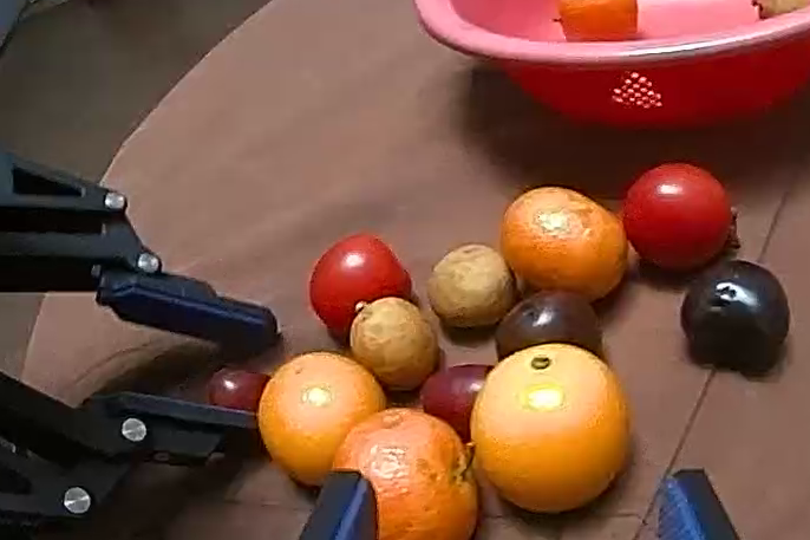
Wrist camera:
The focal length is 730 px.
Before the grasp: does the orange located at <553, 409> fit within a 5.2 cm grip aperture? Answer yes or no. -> yes
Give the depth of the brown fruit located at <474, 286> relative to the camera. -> 20.9 cm
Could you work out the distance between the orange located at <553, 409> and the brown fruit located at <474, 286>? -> 6.2 cm
